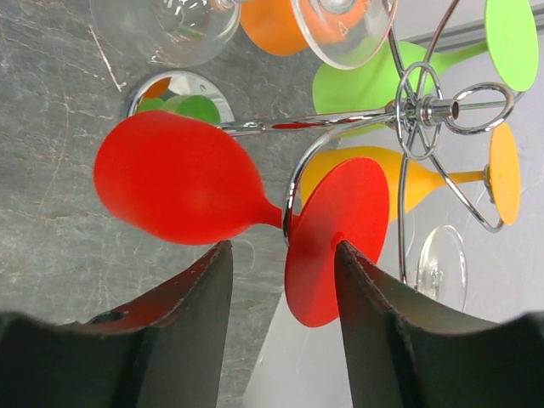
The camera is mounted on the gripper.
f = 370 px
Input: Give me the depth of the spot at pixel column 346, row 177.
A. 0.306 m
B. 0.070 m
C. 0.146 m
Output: C
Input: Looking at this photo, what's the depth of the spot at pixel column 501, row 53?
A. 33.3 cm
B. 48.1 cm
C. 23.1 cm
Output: C
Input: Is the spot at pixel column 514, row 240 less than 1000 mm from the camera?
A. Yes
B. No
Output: A
